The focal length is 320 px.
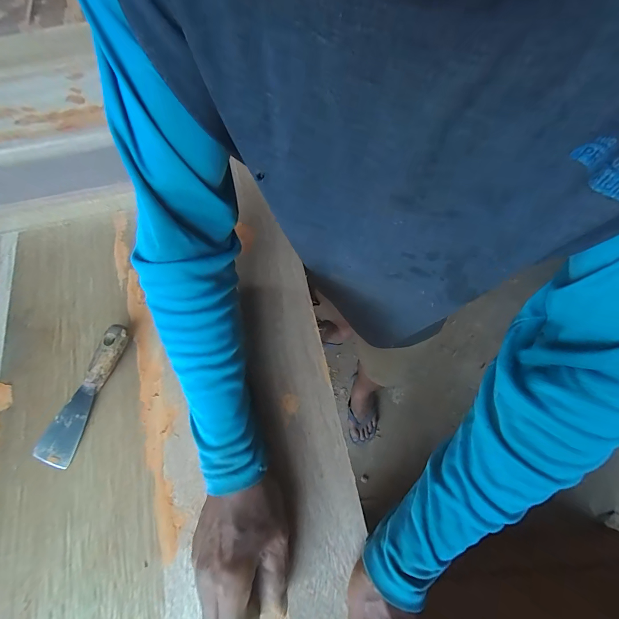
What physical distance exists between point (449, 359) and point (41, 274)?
1.259 metres

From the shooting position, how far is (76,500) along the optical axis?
34.8cm

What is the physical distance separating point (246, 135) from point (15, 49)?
0.780m

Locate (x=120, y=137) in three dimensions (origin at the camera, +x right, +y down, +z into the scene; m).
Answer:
(-0.140, -0.127, 0.238)

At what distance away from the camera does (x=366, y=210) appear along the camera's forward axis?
27.1cm

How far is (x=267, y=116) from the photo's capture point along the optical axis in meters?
0.223

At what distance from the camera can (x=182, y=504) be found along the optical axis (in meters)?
0.347

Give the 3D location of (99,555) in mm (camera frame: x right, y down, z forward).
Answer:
(-216, 253, 331)

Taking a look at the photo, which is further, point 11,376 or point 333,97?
point 11,376

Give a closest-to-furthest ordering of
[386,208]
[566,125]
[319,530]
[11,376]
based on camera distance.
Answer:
[566,125]
[386,208]
[319,530]
[11,376]

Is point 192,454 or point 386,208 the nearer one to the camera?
point 386,208

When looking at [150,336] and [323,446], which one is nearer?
[323,446]

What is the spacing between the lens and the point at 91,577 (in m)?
0.324

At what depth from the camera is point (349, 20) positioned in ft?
0.493

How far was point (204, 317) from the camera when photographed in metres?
0.302

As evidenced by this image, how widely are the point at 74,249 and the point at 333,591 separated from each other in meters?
0.541

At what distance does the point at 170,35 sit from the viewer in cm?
18.8

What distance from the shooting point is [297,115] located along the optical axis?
8.30 inches

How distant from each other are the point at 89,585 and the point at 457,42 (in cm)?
51.7

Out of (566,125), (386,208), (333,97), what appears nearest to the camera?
(566,125)

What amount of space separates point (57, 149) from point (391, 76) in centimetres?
61.6

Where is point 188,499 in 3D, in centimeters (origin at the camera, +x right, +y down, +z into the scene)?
(-13.2, 20.6, 34.9)

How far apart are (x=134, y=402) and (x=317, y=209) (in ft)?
1.024
